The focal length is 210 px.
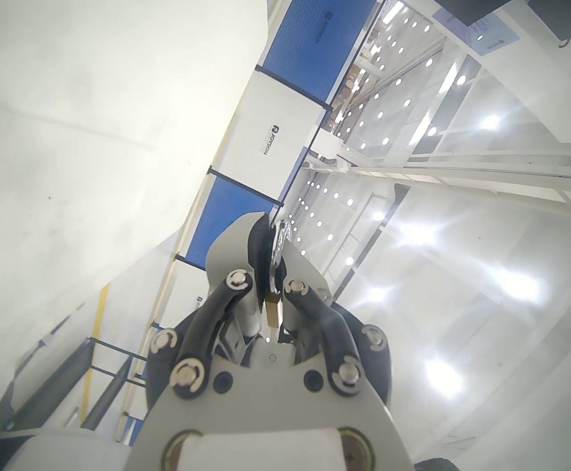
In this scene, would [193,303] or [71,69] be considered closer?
[71,69]

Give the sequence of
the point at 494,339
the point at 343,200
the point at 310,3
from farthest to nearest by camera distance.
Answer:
1. the point at 343,200
2. the point at 494,339
3. the point at 310,3

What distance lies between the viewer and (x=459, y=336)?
4.113 meters

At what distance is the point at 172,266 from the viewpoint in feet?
11.238

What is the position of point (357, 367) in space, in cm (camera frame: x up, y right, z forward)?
(-3.9, 2.4, 6.2)

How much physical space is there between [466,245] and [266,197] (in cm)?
466.1

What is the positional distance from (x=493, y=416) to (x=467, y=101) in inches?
258.92

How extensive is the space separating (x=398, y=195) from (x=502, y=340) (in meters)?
4.132

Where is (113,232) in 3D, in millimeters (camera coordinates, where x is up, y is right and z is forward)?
(4, -234, 297)

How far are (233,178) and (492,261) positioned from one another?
210.90 inches

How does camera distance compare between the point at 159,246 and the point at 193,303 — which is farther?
the point at 193,303

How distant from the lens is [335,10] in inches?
91.06

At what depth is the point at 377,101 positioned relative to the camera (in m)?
7.190

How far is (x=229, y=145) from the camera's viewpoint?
2.846m

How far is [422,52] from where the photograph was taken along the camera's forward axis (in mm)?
5196

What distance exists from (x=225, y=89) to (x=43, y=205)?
40.7 cm

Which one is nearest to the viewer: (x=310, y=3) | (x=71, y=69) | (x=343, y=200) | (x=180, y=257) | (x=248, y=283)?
(x=248, y=283)

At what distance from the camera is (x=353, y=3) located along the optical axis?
89.77 inches

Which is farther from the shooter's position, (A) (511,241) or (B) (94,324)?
(A) (511,241)

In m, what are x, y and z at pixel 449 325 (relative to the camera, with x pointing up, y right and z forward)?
(-1.896, 3.612, 4.273)

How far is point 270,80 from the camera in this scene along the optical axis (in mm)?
2580

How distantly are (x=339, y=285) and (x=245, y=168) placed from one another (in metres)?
5.196

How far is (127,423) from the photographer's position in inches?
158.83
